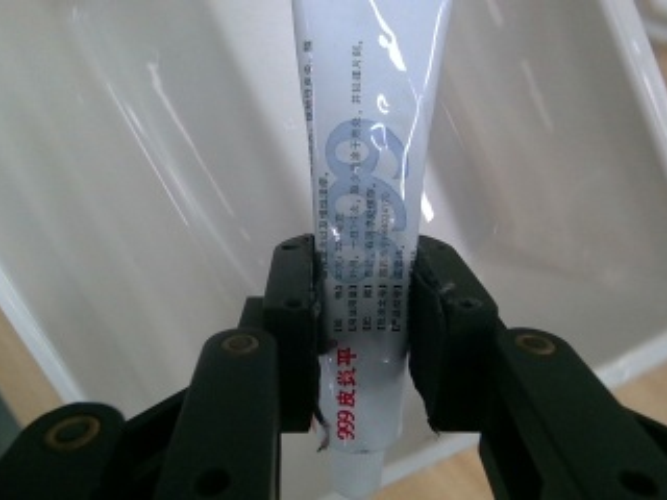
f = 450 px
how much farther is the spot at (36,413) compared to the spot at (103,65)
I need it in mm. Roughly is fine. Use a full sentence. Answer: From the camera, the spot at (36,413) is more distant than the spot at (103,65) by 38 millimetres.
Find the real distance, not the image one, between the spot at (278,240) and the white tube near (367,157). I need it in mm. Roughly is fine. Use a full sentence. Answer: Going straight from the spot at (278,240) to the white tube near (367,157) covers 166 millimetres.
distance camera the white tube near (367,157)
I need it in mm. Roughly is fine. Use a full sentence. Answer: The range from the camera to the white tube near (367,157) is 84 millimetres.
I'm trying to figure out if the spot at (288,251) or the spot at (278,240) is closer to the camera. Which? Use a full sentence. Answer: When the spot at (288,251) and the spot at (278,240) are compared by distance to the camera, the closer is the spot at (288,251).
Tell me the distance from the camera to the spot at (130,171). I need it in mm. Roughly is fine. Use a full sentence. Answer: From the viewpoint of this photo, the spot at (130,171) is 235 millimetres away.
